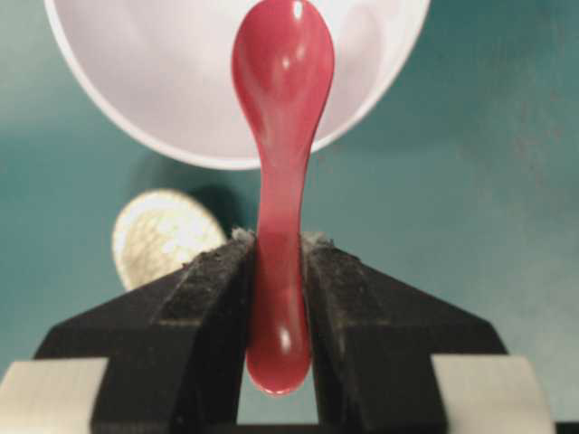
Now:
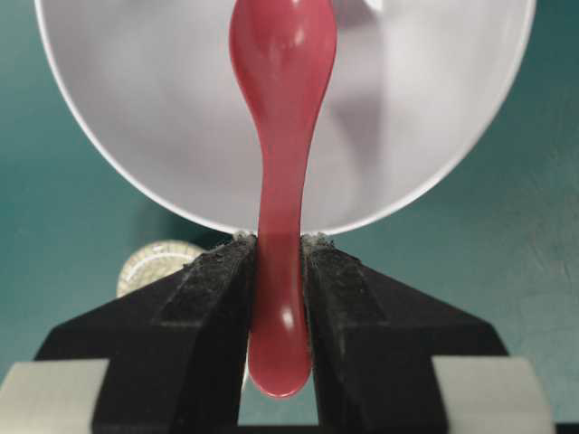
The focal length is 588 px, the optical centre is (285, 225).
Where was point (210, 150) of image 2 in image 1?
[189, 101]
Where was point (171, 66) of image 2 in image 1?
[156, 32]
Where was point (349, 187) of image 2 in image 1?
hidden
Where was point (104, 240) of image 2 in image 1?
[104, 202]
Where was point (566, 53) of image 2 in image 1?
[496, 12]
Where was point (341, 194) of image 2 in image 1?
hidden
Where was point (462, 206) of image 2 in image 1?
[416, 154]
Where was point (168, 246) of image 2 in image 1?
[158, 196]
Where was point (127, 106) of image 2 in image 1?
[117, 61]
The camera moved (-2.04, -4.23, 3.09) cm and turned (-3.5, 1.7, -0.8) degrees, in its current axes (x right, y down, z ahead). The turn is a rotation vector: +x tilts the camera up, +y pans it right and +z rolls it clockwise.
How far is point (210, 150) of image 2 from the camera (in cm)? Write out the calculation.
Same point in image 1: (189, 101)
Lens distortion: small
With the camera's turn undone = (189, 101) rotated by (3.5, -1.7, 0.8) degrees = (171, 61)
Parallax in y = 61 − 150 = -89 px
Pixels from centre = 61 − 225 = -164 px
Depth = (focal length × move down − pixels from centre × move ahead) ÷ parallax = (588 × (-4.23) − (-164) × 3.09) ÷ (-89) = (-2487.24 − (-506.76)) ÷ (-89) = -1980.48 ÷ (-89) = 22.3 cm
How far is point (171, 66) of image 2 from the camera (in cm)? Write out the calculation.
Same point in image 1: (156, 32)
Lens distortion: small
With the camera's turn undone = (156, 32) rotated by (3.5, -1.7, 0.8) degrees = (137, -12)
Parallax in y = -12 − 66 = -78 px
Pixels from centre = -12 − 225 = -237 px
Depth = (focal length × move down − pixels from centre × move ahead) ÷ parallax = (588 × (-4.23) − (-237) × 3.09) ÷ (-78) = (-2487.24 − (-732.33)) ÷ (-78) = -1754.91 ÷ (-78) = 22.5 cm
